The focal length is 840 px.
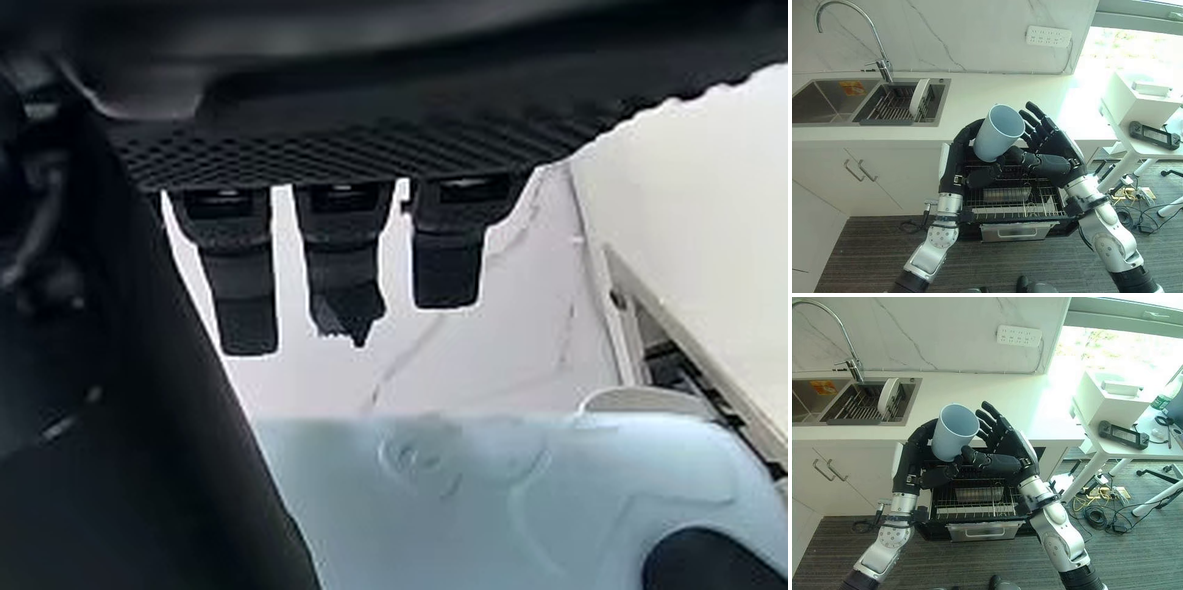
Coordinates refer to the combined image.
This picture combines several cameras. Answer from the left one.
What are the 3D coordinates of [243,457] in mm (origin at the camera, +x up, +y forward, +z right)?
(-16, 80, -15)

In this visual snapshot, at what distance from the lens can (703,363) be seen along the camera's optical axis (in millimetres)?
667

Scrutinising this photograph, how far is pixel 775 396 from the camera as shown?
557 millimetres

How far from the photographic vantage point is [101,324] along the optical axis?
6.6 centimetres

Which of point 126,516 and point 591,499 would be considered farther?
point 591,499

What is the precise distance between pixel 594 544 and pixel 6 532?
0.12 meters

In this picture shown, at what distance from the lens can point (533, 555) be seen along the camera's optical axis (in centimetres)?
15.5

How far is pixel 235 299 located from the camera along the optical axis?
169 millimetres

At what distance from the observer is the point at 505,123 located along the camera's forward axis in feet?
0.25

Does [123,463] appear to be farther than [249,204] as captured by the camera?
No

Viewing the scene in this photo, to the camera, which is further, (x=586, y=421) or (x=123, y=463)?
(x=586, y=421)

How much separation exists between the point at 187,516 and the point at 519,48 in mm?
46

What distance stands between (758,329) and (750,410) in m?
0.08

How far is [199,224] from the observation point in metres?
0.15

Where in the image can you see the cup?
(516, 588)

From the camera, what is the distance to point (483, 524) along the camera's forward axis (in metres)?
0.15

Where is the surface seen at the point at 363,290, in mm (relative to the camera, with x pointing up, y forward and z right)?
(1, 193, -8)
